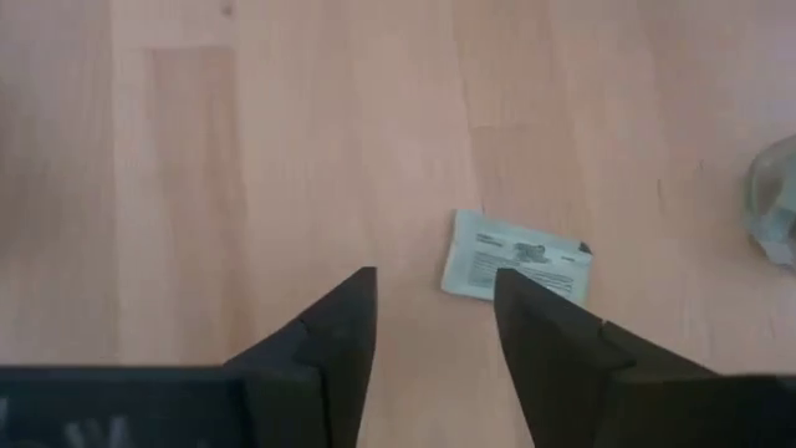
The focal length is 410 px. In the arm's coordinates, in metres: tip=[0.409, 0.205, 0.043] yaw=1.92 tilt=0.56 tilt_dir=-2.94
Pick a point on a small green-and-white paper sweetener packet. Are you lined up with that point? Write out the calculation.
Small green-and-white paper sweetener packet: at (493, 244)
Going straight down, the gripper lands at: (412, 294)
Gap right in the picture ~ 0.033 m
Gap up in the picture ~ 0.021 m
Picture right, in the arm's axes = (cos(yaw), sin(yaw)) = (cos(1.92), sin(1.92)) = (-0.342, 0.940)
Picture up, in the arm's axes = (-sin(yaw), cos(yaw)) = (-0.940, -0.342)
Move = gap right * picture right + gap up * picture up = 0.033 * (-0.342, 0.940) + 0.021 * (-0.940, -0.342) = (-0.031, 0.024) m
Target = tip + move = (0.409, 0.205) + (-0.031, 0.024) = (0.378, 0.229) m
Length of the move = sqrt((-0.031)**2 + 0.024**2) = 0.039 m
Lined up (within 0.02 m)? 0.039 >= 0.02, so no
